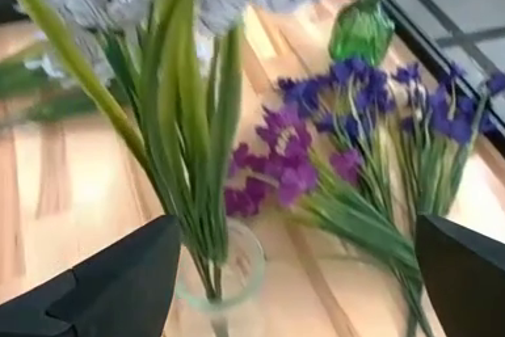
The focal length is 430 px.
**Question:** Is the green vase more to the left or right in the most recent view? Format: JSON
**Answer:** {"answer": "right"}

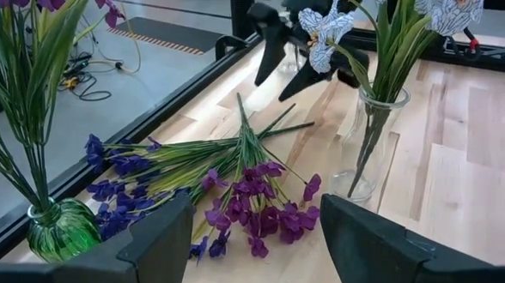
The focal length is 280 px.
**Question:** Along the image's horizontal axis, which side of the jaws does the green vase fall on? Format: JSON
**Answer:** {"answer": "left"}

